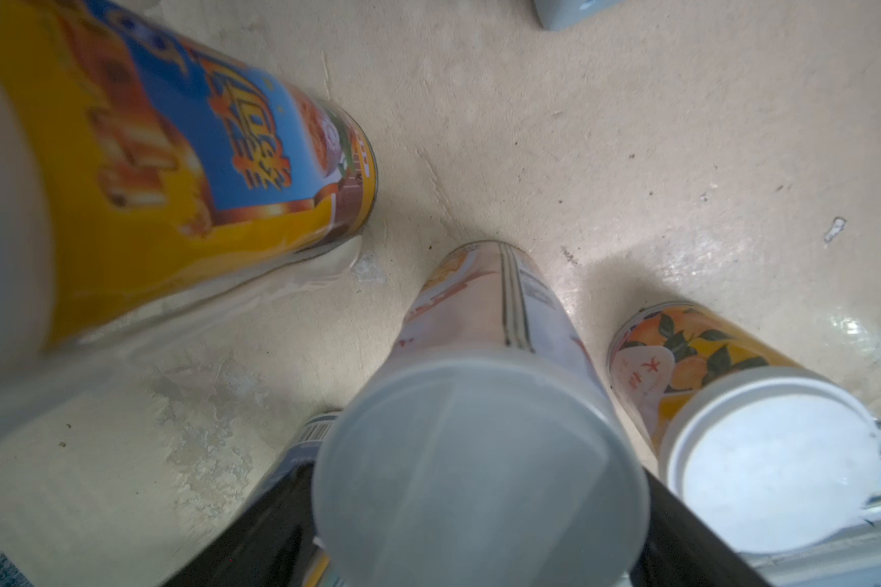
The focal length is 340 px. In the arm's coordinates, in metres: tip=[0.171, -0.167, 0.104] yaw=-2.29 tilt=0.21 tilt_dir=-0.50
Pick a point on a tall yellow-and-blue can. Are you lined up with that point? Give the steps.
Tall yellow-and-blue can: pixel (184, 165)
Going straight down, the gripper lands at: (481, 340)
Error right in the picture ≈ -0.052 m
Error up in the picture ≈ 0.078 m
Picture right, in the arm's axes = (cos(yaw), sin(yaw)) = (cos(-2.29), sin(-2.29)) = (-0.659, -0.752)
Picture up, in the arm's axes = (-sin(yaw), cos(yaw)) = (0.752, -0.659)
Move = error right * picture right + error up * picture up = -0.052 * (-0.659, -0.752) + 0.078 * (0.752, -0.659) = (0.093, -0.012) m
New position = tip + move = (0.171, -0.167) + (0.093, -0.012) = (0.264, -0.179) m
Distance to move = sqrt(0.093^2 + (-0.012)^2) = 0.094 m
Lined up (within 0.02 m)? 0.094 >= 0.02, so no
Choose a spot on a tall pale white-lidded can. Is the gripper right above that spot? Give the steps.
Tall pale white-lidded can: pixel (479, 466)
Going straight down, the gripper lands at: (481, 340)
Error right in the picture ≈ 0.003 m
Error up in the picture ≈ 0.029 m (as if seen from straight overhead; perspective puts the point's pixel below the landing spot)
Picture right, in the arm's axes = (cos(yaw), sin(yaw)) = (cos(-2.29), sin(-2.29)) = (-0.659, -0.752)
Picture up, in the arm's axes = (-sin(yaw), cos(yaw)) = (0.752, -0.659)
Move = error right * picture right + error up * picture up = 0.003 * (-0.659, -0.752) + 0.029 * (0.752, -0.659) = (0.020, -0.021) m
New position = tip + move = (0.171, -0.167) + (0.020, -0.021) = (0.191, -0.188) m
Distance to move = sqrt(0.020^2 + (-0.021)^2) = 0.029 m
Lined up (within 0.02 m)? 0.029 >= 0.02, so no
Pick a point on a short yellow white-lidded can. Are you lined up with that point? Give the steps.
Short yellow white-lidded can: pixel (764, 458)
Going straight down, the gripper lands at: (481, 340)
Error right in the picture ≈ 0.091 m
Error up in the picture ≈ -0.004 m
Picture right, in the arm's axes = (cos(yaw), sin(yaw)) = (cos(-2.29), sin(-2.29)) = (-0.659, -0.752)
Picture up, in the arm's axes = (-sin(yaw), cos(yaw)) = (0.752, -0.659)
Move = error right * picture right + error up * picture up = 0.091 * (-0.659, -0.752) + (-0.004) * (0.752, -0.659) = (-0.063, -0.066) m
New position = tip + move = (0.171, -0.167) + (-0.063, -0.066) = (0.108, -0.233) m
Distance to move = sqrt((-0.063)^2 + (-0.066)^2) = 0.091 m
Lined up (within 0.02 m)? 0.091 >= 0.02, so no
